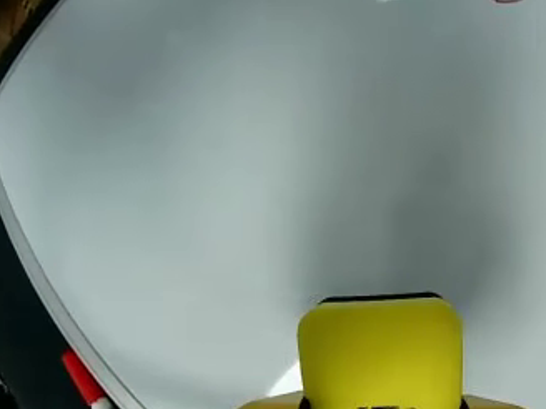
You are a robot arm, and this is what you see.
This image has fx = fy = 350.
Q1. How far into the scene is the surface at (335,193), counting from the camera (millimetres)? Answer in a sentence.
A1. The surface at (335,193) sits 165 millimetres from the camera.

Q2. From where this photo was taken, how far away is the surface at (518,115) (millimetres)? Answer in a sentence.
A2. The surface at (518,115) is at a depth of 146 millimetres.

Q3. Distance of the surface at (127,215) from the lens (millimetres)? Answer in a sentence.
A3. The surface at (127,215) sits 195 millimetres from the camera.

Q4. Checking: how far is the surface at (162,384) from my camera right now (millimetres)? Answer in a sentence.
A4. The surface at (162,384) has a depth from the camera of 177 millimetres.

